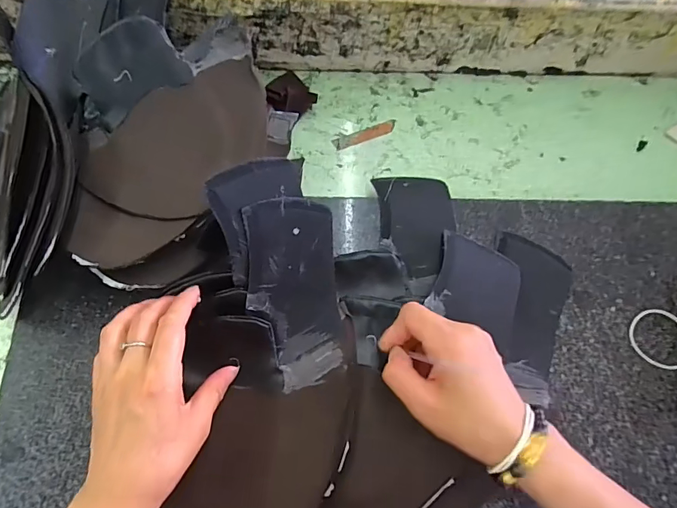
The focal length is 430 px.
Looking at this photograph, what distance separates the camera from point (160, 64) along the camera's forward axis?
34.8 centimetres

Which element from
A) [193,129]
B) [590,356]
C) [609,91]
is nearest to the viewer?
[193,129]

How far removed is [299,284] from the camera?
1.131 ft

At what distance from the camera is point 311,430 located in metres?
0.326

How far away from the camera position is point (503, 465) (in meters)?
0.274

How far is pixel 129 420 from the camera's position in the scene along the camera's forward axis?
254 millimetres

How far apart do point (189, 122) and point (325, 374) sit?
23.4 cm

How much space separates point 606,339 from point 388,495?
0.236 metres

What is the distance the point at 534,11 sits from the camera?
17.54 inches

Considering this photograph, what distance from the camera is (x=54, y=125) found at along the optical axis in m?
0.317

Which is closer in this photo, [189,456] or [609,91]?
[189,456]

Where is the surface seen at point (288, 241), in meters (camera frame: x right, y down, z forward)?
(-0.040, -0.010, 0.334)

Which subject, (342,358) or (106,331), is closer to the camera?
(106,331)

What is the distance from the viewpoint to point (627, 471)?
0.362 m

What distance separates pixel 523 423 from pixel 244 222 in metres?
0.231

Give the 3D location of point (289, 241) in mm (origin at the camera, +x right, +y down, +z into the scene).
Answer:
(-40, -10, 334)

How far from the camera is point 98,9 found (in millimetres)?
388

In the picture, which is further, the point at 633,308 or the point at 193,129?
the point at 633,308

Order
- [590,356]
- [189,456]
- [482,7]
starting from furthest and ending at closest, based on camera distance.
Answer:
[482,7], [590,356], [189,456]

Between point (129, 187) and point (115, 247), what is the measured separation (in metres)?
0.051

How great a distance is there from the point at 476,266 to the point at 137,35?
35.0cm

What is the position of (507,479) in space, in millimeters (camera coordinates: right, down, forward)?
(103, 139, 273)

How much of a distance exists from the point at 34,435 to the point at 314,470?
227 mm
